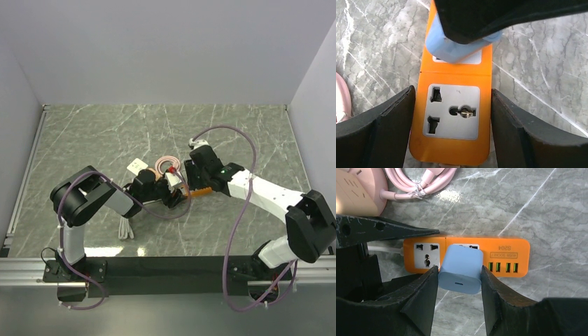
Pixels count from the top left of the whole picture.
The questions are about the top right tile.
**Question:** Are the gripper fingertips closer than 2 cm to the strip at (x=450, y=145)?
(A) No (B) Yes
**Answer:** A

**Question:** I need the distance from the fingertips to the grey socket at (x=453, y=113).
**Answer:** 1.9 cm.

